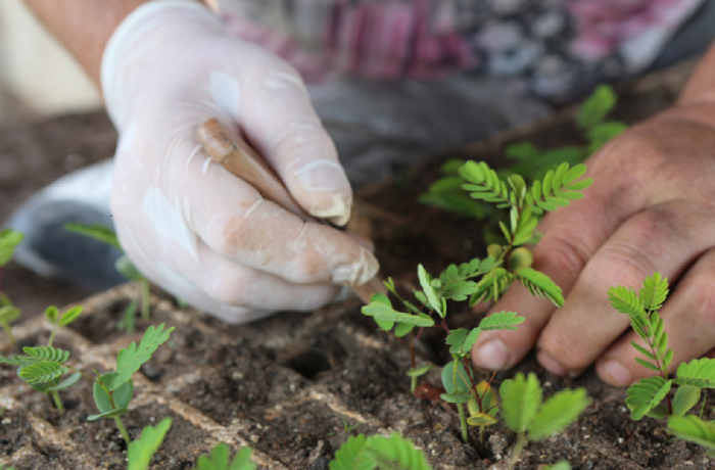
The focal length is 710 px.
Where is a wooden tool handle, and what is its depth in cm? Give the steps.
Pixel: (263, 179)
Endpoints: (203, 124), (385, 293)
Apparent size = √((385 − 203)² + (293 − 124)²) = 248 px
Physical size ≈ 10.3 cm
Depth = focal length × physical size ÷ apparent size = 710 × 10.3 ÷ 248 = 29.5 cm
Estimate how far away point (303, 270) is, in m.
0.309
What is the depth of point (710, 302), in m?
0.274
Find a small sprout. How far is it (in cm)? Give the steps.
Pixel: (122, 377)
Endpoints: (101, 418), (162, 323)
Apparent size = √((162 − 101)² + (418 − 323)²) = 113 px
Physical size ≈ 4.2 cm
Depth = focal length × physical size ÷ apparent size = 710 × 4.2 ÷ 113 = 26.4 cm
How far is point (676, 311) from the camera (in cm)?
27.9
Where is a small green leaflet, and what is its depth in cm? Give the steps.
Pixel: (395, 315)
Endpoints: (362, 309), (433, 323)
Apparent size = √((433 − 362)² + (323 − 309)²) = 72 px
Physical size ≈ 2.6 cm
Depth = focal length × physical size ÷ apparent size = 710 × 2.6 ÷ 72 = 25.6 cm
